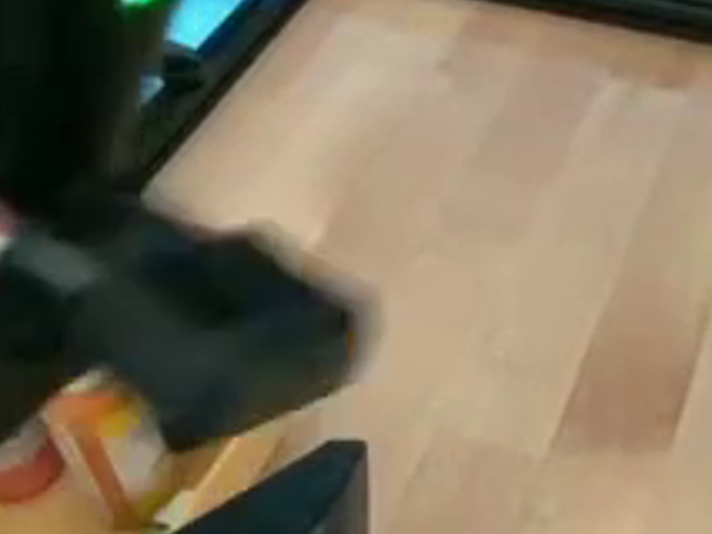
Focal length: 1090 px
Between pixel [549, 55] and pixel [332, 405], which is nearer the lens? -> pixel [332, 405]
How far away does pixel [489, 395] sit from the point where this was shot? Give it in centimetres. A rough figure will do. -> ~46 centimeters
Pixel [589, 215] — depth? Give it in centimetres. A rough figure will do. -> ~53 centimeters
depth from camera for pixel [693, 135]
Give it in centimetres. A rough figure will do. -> ~57 centimeters
